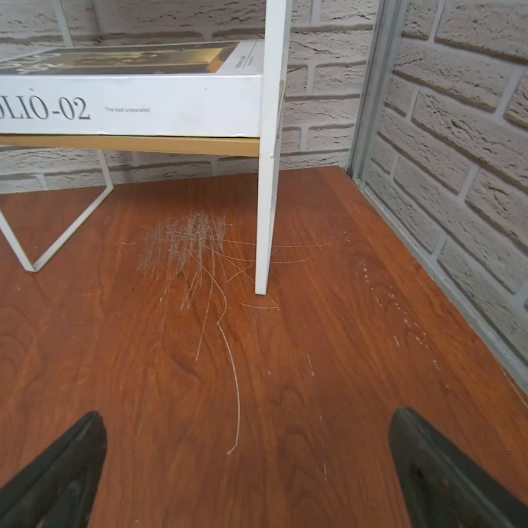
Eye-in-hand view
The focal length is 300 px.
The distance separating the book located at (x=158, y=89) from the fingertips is 22.9 centimeters.
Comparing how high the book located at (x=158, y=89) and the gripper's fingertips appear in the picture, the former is higher.
